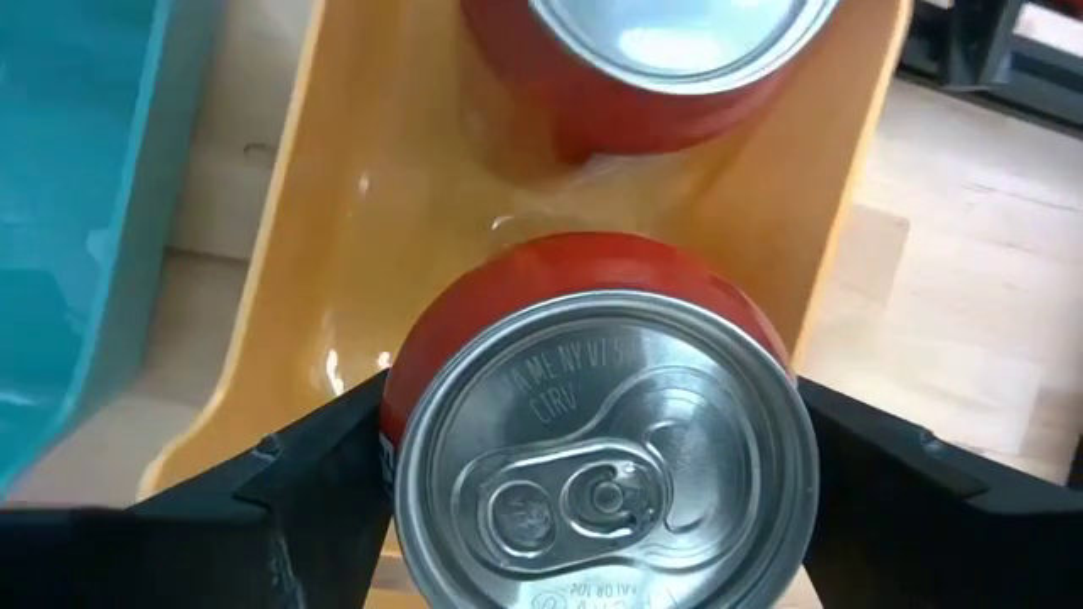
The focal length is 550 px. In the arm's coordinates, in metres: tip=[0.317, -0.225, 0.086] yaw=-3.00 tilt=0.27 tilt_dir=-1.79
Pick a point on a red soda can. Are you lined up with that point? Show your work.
Red soda can: at (593, 457)
Spot straight below the gripper: (591, 395)
Gap right in the picture ~ -0.007 m
Gap up in the picture ~ 0.003 m
Picture right, in the arm's axes = (cos(yaw), sin(yaw)) = (cos(-3.00), sin(-3.00)) = (-0.990, -0.141)
Picture up, in the arm's axes = (-sin(yaw), cos(yaw)) = (0.141, -0.990)
Move = gap right * picture right + gap up * picture up = -0.007 * (-0.990, -0.141) + 0.003 * (0.141, -0.990) = (0.007, -0.002) m
Target = tip + move = (0.317, -0.225) + (0.007, -0.002) = (0.324, -0.227) m
Distance to move = sqrt(0.007**2 + (-0.002)**2) = 0.007 m
Lined up (within 0.02 m)? 0.007 < 0.02, so yes
